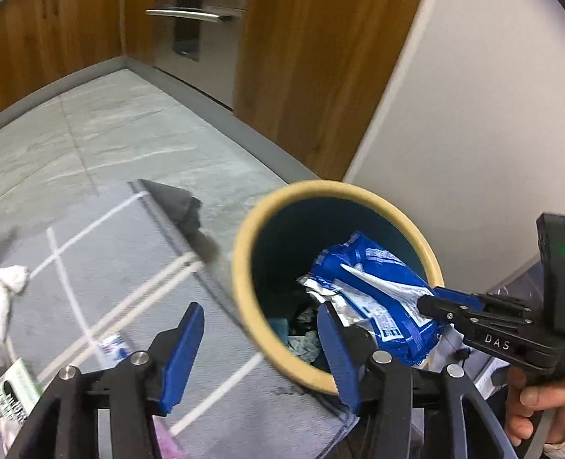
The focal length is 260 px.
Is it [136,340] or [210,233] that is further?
[210,233]

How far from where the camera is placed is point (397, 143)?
1.044 ft

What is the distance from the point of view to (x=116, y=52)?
3.237 ft

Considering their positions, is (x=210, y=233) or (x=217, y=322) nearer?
(x=217, y=322)

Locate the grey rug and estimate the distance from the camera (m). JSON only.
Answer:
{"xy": [105, 274], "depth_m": 0.228}

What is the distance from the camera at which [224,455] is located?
0.154 metres

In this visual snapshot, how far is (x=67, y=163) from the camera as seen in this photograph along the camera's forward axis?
60.1cm

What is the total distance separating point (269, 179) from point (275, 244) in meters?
0.415

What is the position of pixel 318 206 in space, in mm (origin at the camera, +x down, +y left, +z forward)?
(-31, -48, 340)

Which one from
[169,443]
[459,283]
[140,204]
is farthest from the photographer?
[459,283]

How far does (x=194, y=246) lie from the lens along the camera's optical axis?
537 mm

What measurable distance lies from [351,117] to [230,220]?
35.5 cm

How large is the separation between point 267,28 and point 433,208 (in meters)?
0.507

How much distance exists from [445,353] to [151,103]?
51.81 inches

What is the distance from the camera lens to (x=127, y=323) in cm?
20.6

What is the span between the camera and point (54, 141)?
652 millimetres

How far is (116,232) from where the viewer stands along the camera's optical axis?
25.9 cm

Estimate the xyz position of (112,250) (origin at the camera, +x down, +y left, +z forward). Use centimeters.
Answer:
(2.1, 19.3, 24.6)
